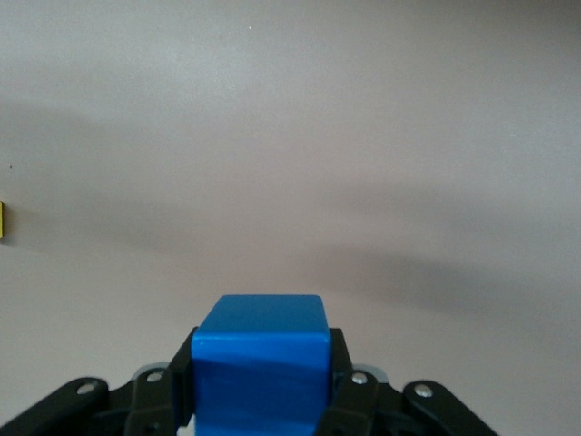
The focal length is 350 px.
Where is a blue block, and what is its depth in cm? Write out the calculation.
Pixel: (260, 347)
Edges: (193, 365), (329, 365)
Size in the image = 329 - 193 = 136 px
Actual size ≈ 4.9 cm
Distance from the camera = focal length * actual size / size in the image = 350 * 4.9 / 136 = 12.6 cm
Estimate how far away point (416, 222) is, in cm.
38.8
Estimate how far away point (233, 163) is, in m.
0.393
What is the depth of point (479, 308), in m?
0.405
